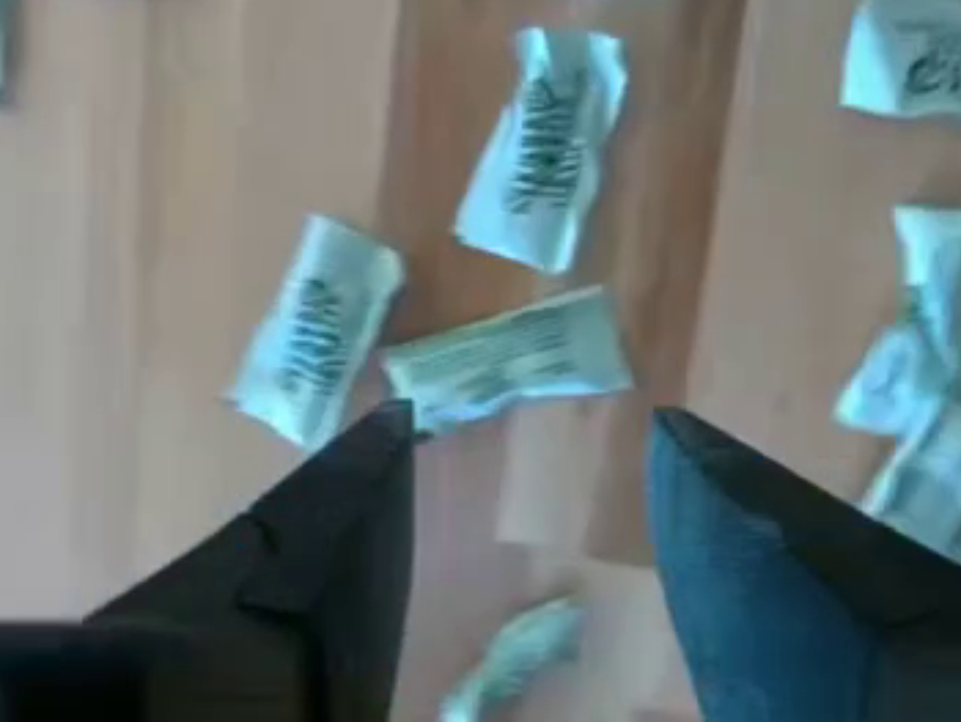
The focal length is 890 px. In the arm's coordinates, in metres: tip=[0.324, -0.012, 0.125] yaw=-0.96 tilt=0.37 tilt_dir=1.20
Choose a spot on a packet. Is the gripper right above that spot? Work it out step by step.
Packet: pixel (512, 355)
Spot straight below the gripper: (605, 353)
Error right in the picture ≈ -0.024 m
Error up in the picture ≈ -0.001 m
Picture right, in the arm's axes = (cos(yaw), sin(yaw)) = (cos(-0.96), sin(-0.96)) = (0.574, -0.819)
Picture up, in the arm's axes = (-sin(yaw), cos(yaw)) = (0.819, 0.574)
Move = error right × picture right + error up × picture up = -0.024 × (0.574, -0.819) + (-0.001) × (0.819, 0.574) = (-0.015, 0.019) m
New position = tip + move = (0.324, -0.012) + (-0.015, 0.019) = (0.309, 0.007) m
Length of the move = √((-0.015)² + 0.019²) = 0.024 m
Lined up (within 0.02 m)? 0.024 ≥ 0.02, so no
